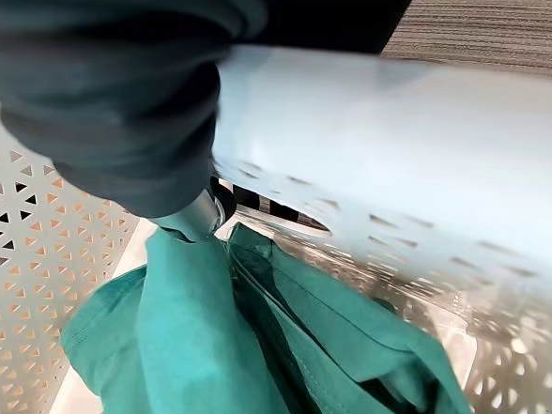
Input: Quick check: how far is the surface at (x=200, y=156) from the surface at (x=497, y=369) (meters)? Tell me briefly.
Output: The distance separating the surface at (x=200, y=156) and the surface at (x=497, y=369) is roughly 0.167 m.
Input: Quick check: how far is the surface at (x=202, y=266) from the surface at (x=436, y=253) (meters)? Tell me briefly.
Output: The distance separating the surface at (x=202, y=266) and the surface at (x=436, y=253) is roughly 0.080 m.
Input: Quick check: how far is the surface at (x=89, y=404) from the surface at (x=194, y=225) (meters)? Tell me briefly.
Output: The distance separating the surface at (x=89, y=404) and the surface at (x=194, y=225) is roughly 0.208 m.
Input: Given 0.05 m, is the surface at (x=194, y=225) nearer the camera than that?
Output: no
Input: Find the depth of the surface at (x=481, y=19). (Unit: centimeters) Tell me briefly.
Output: The surface at (x=481, y=19) lies at roughly 60.9 cm from the camera.
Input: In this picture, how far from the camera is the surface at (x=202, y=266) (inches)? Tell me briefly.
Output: The distance between the lens and the surface at (x=202, y=266) is 4.5 in.
